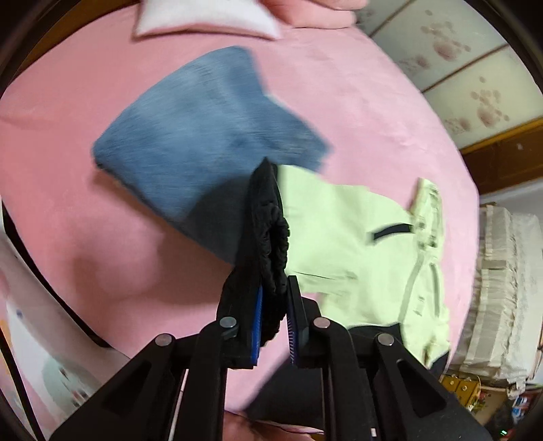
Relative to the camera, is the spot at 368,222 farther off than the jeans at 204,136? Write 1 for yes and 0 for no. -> 1
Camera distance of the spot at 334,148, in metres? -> 0.432 metres
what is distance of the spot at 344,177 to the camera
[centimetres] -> 42.7 centimetres
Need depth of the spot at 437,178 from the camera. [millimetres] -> 689 millimetres
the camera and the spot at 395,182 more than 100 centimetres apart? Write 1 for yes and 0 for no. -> 0
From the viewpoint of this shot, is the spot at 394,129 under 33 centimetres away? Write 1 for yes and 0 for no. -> 0
